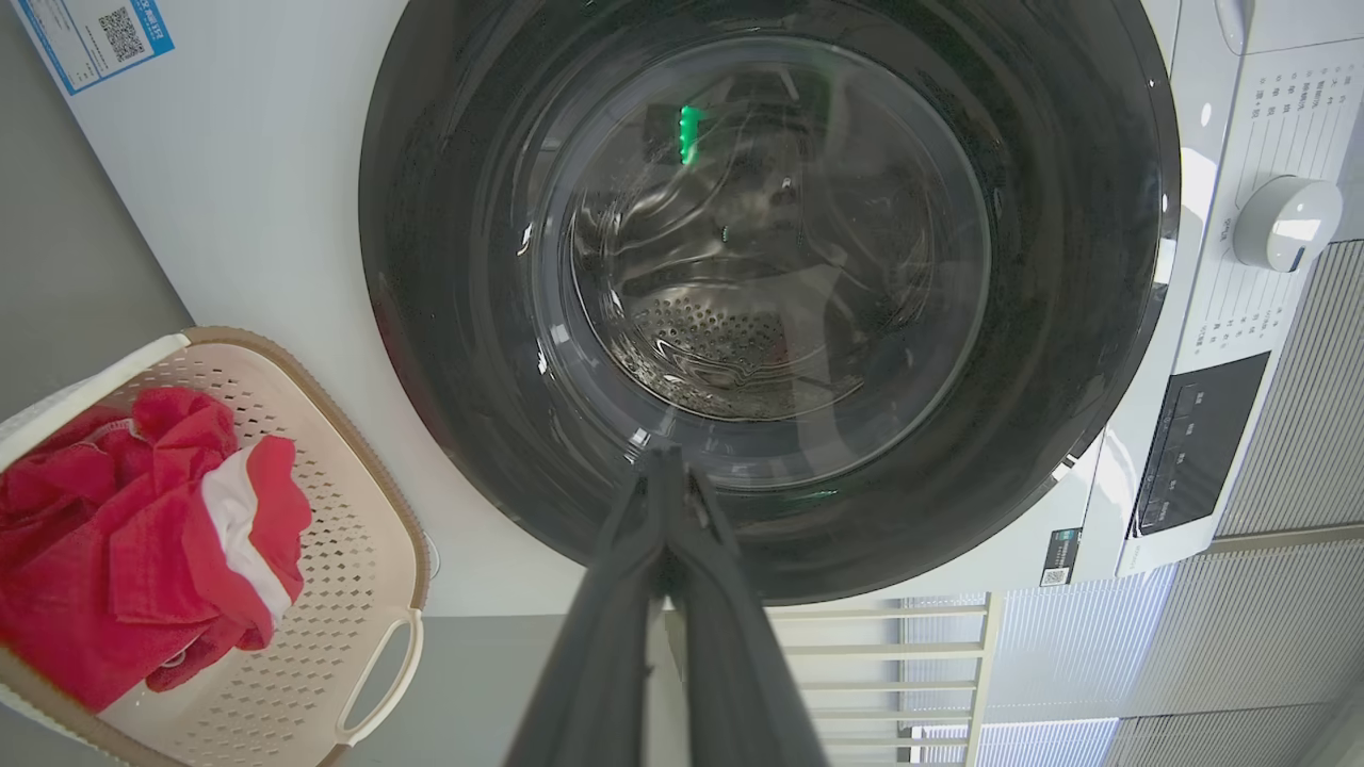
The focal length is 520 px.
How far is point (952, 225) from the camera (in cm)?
30.1
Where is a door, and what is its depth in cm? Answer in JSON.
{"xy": [1065, 320], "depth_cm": 28.5}
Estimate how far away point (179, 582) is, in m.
0.28
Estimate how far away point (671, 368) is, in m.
0.39
